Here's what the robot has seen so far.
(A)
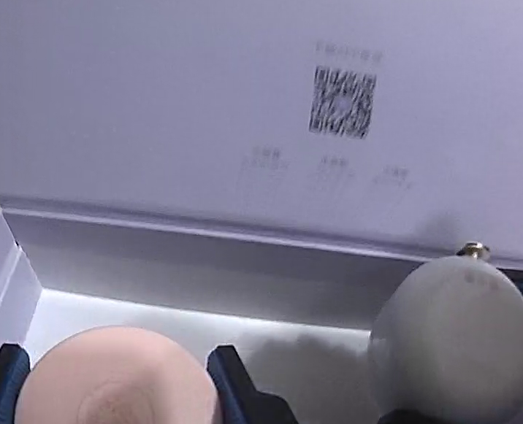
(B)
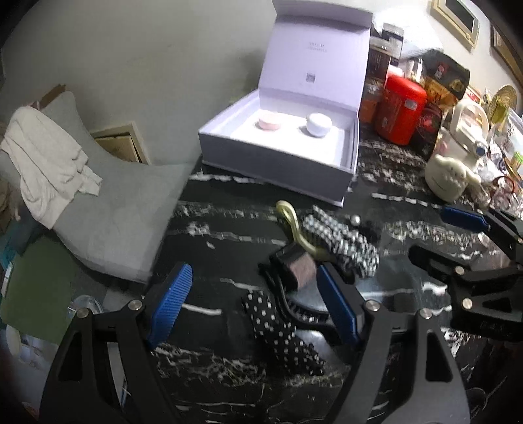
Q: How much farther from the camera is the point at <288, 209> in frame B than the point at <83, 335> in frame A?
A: 13 centimetres.
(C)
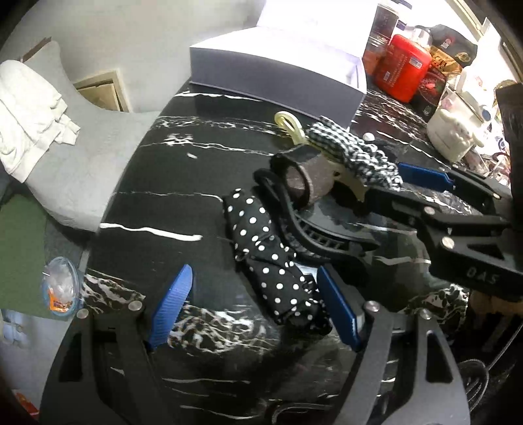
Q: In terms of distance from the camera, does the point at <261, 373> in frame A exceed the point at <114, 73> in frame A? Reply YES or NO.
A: YES.
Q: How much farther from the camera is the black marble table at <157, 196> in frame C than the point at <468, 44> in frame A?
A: 2 centimetres.
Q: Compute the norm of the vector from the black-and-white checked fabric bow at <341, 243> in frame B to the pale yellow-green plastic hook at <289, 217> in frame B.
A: 7 centimetres.
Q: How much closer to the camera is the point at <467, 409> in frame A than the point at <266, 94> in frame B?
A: 31 centimetres.
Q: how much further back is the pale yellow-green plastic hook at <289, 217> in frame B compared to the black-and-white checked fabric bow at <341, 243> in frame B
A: 6 centimetres.
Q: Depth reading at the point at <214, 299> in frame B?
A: 19 centimetres.
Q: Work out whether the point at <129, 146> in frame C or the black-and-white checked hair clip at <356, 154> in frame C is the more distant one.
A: The point at <129, 146> in frame C.
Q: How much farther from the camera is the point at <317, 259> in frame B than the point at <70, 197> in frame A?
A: 6 centimetres.
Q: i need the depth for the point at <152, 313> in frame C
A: 7 centimetres.
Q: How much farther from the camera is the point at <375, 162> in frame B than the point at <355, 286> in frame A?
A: 16 centimetres.
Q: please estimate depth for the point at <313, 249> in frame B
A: 20 centimetres.
